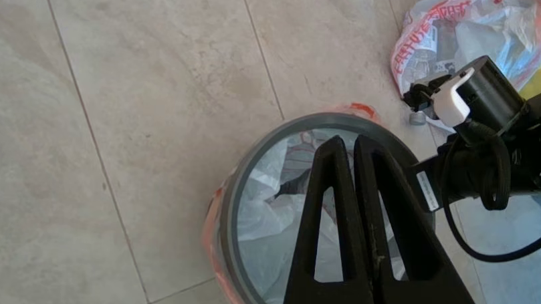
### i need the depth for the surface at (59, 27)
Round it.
71 cm or so.

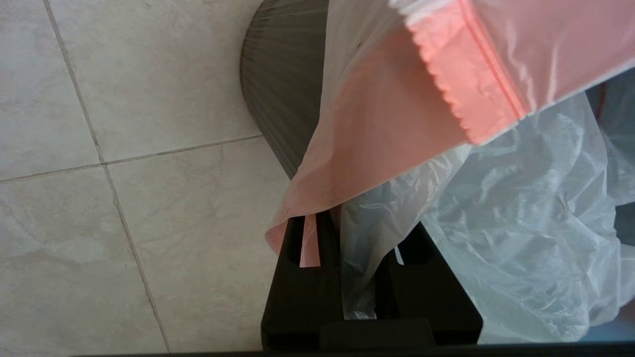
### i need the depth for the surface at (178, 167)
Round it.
35 cm or so.

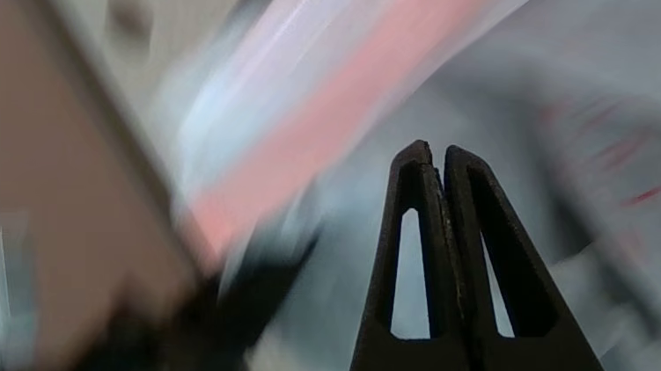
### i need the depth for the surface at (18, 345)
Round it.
23 cm or so.

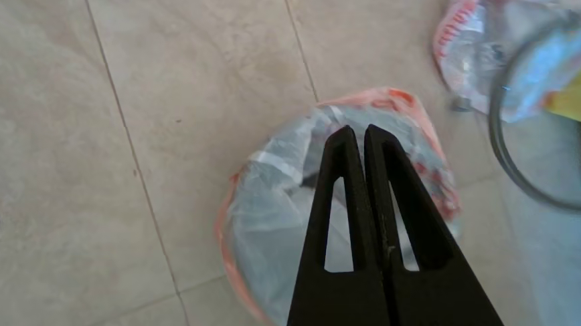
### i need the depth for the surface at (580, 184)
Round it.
87 cm or so.

